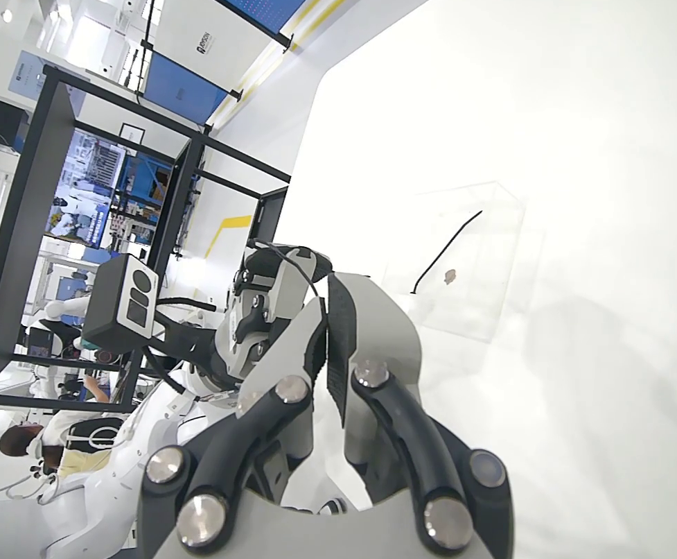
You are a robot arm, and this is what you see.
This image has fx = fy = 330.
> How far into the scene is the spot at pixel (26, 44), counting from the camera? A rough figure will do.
It's 333 centimetres away.
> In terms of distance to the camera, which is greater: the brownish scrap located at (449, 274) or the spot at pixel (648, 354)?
That's the brownish scrap located at (449, 274).
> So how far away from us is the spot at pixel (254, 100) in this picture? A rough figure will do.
Looks like 368 centimetres.
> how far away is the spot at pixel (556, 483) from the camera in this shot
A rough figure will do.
It's roughly 20 centimetres from the lens.
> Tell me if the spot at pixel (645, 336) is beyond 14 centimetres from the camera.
yes
